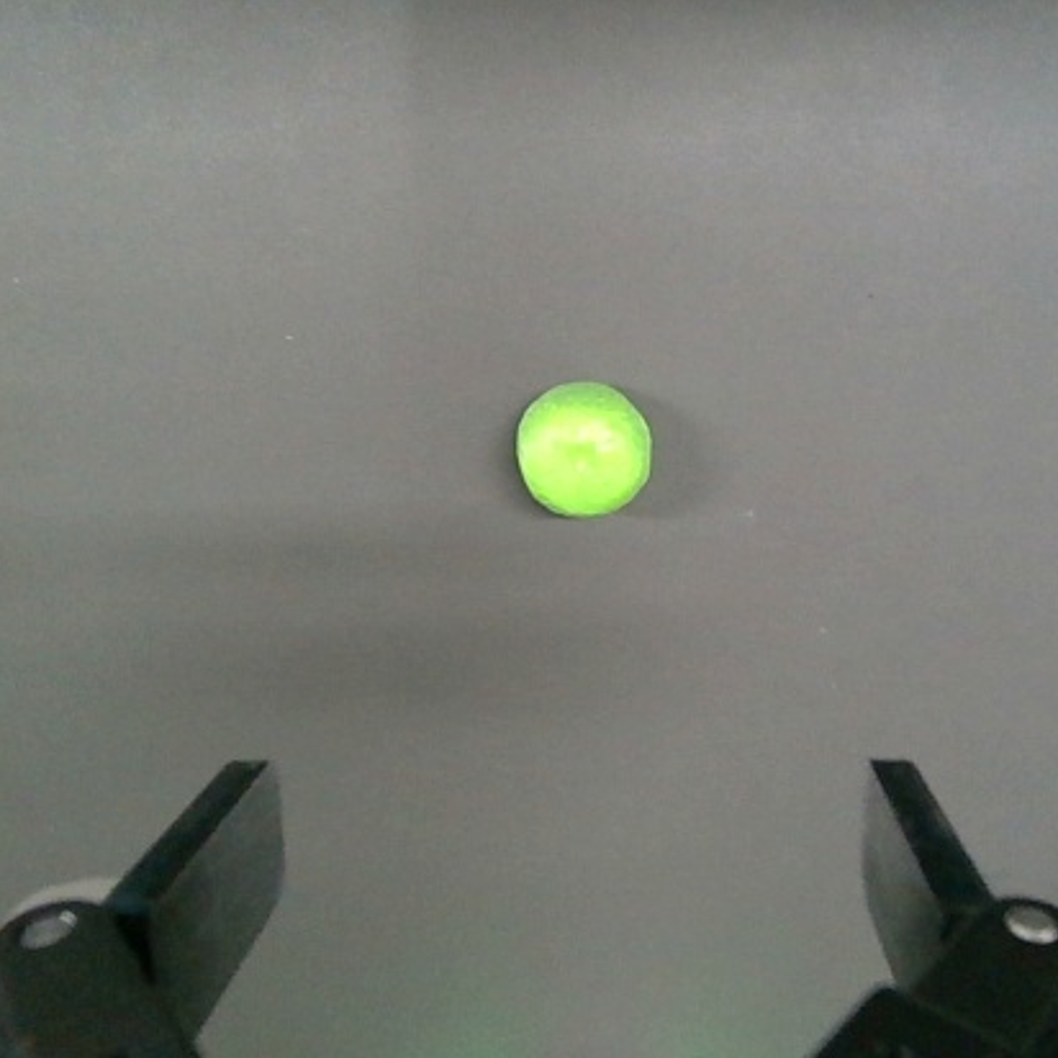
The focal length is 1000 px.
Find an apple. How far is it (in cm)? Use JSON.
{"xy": [584, 453], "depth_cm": 51.5}
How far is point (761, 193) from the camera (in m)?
0.563
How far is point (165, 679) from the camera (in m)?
0.625
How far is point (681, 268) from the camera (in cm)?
57.2
